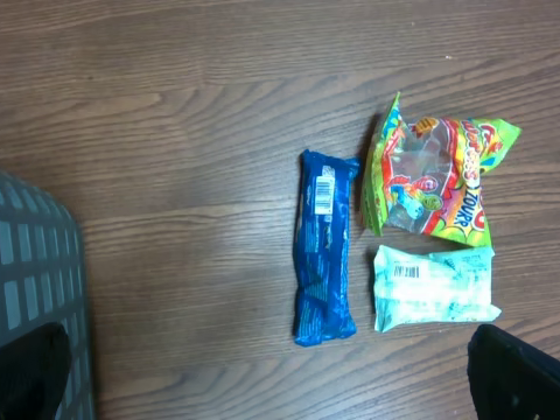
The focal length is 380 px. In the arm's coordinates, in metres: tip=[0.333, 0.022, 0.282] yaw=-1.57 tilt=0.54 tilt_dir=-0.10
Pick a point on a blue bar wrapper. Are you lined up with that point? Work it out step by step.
Blue bar wrapper: at (323, 322)
Where the gripper would land: (245, 268)
Gap right in the image ~ 0.074 m
Gap up in the image ~ -0.048 m
Image right, in the arm's axes = (cos(yaw), sin(yaw)) = (cos(-1.57), sin(-1.57)) = (0.001, -1.000)
Image up, in the arm's axes = (-sin(yaw), cos(yaw)) = (1.000, 0.001)
Move = gap right * image right + gap up * image up = 0.074 * (0.001, -1.000) + (-0.048) * (1.000, 0.001) = (-0.048, -0.074) m
Target = tip + move = (0.333, 0.022) + (-0.048, -0.074) = (0.285, -0.052) m
Length of the move = sqrt((-0.048)**2 + (-0.074)**2) = 0.088 m
Lined up (within 0.02 m)? 0.088 >= 0.02, so no
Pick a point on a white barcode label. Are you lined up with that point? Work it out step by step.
White barcode label: at (326, 181)
Where the gripper would land: (245, 268)
Gap right in the image ~ 0.076 m
Gap up in the image ~ 0.085 m
Image right, in the arm's axes = (cos(yaw), sin(yaw)) = (cos(-1.57), sin(-1.57)) = (0.001, -1.000)
Image up, in the arm's axes = (-sin(yaw), cos(yaw)) = (1.000, 0.001)
Move = gap right * image right + gap up * image up = 0.076 * (0.001, -1.000) + 0.085 * (1.000, 0.001) = (0.085, -0.076) m
Target = tip + move = (0.333, 0.022) + (0.085, -0.076) = (0.418, -0.054) m
Length of the move = sqrt(0.085**2 + (-0.076)**2) = 0.114 m
Lined up (within 0.02 m)? 0.114 >= 0.02, so no
